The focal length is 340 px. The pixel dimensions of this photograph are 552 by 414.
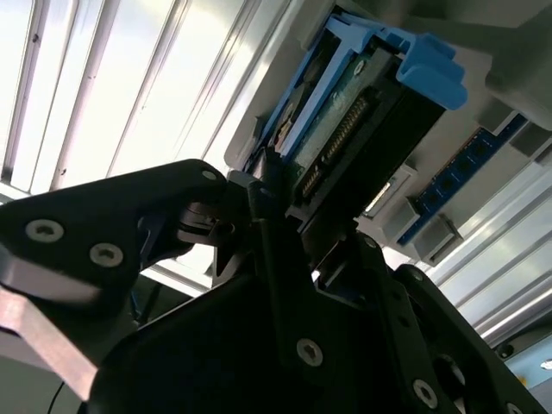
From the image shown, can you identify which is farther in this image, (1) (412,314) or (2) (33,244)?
(1) (412,314)

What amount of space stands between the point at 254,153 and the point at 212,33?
87 mm

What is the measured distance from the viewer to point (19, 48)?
0.796ft

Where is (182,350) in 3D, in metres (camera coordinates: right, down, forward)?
(-0.017, 0.026, 0.062)

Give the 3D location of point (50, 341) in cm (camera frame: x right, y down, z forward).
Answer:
(-4.1, 2.5, 6.2)

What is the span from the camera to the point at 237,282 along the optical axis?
0.082m

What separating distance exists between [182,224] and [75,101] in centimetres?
22.3

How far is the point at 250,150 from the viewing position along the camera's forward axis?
247 millimetres

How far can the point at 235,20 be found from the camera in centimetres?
22.7

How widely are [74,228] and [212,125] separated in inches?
8.15

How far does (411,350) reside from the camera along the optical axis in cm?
7.7

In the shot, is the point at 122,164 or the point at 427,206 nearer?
the point at 427,206

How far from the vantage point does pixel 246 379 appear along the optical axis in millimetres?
62

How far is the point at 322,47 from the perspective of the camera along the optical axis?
0.181m

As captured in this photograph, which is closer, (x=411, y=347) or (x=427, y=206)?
(x=411, y=347)

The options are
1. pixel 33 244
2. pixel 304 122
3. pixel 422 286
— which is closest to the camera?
pixel 33 244

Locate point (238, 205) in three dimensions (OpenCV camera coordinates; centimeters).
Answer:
(-1.2, 0.0, 11.1)

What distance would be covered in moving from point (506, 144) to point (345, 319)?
0.797 ft

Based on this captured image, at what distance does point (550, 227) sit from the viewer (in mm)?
302

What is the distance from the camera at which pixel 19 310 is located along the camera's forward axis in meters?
0.064

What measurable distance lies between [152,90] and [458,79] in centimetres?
22.2

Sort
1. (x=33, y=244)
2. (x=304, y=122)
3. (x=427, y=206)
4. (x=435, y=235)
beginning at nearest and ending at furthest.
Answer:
(x=33, y=244) < (x=304, y=122) < (x=427, y=206) < (x=435, y=235)

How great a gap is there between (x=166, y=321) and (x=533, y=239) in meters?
0.355
